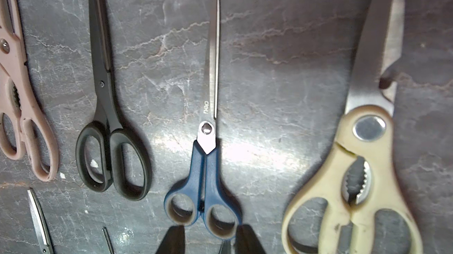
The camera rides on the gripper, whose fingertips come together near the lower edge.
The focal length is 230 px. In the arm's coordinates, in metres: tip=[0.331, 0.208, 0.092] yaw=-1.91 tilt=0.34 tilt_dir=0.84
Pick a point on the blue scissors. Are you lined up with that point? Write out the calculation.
Blue scissors: pixel (209, 198)
Where the gripper would land: (243, 145)
Gap right in the image ≈ -0.022 m
Gap up in the image ≈ -0.043 m
Image right, in the arm's axes = (cos(yaw), sin(yaw)) = (cos(-1.91), sin(-1.91)) = (-0.333, -0.943)
Image up, in the arm's axes = (-sin(yaw), cos(yaw)) = (0.943, -0.333)
Move = gap right × image right + gap up × image up = -0.022 × (-0.333, -0.943) + (-0.043) × (0.943, -0.333) = (-0.033, 0.035) m
Target = tip + move = (0.331, 0.208) + (-0.033, 0.035) = (0.298, 0.243) m
Length of the move = √((-0.033)² + 0.035²) = 0.048 m
Lined up (within 0.02 m)? 0.048 ≥ 0.02, so no
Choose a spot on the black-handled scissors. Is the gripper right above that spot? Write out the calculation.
Black-handled scissors: pixel (105, 129)
Where the gripper would land: (243, 145)
Gap right in the image ≈ -0.114 m
Gap up in the image ≈ -0.001 m
Image right, in the arm's axes = (cos(yaw), sin(yaw)) = (cos(-1.91), sin(-1.91)) = (-0.333, -0.943)
Image up, in the arm's axes = (-sin(yaw), cos(yaw)) = (0.943, -0.333)
Move = gap right × image right + gap up × image up = -0.114 × (-0.333, -0.943) + (-0.001) × (0.943, -0.333) = (0.037, 0.108) m
Target = tip + move = (0.331, 0.208) + (0.037, 0.108) = (0.368, 0.316) m
Length of the move = √(0.037² + 0.108²) = 0.114 m
Lined up (within 0.02 m)? 0.114 ≥ 0.02, so no
